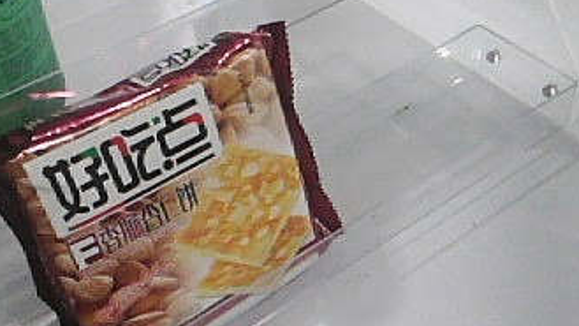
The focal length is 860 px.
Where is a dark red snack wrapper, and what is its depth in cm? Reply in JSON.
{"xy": [161, 203], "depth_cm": 35.7}
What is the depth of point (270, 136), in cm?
38.1
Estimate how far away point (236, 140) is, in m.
0.370
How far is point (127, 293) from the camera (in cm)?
36.2
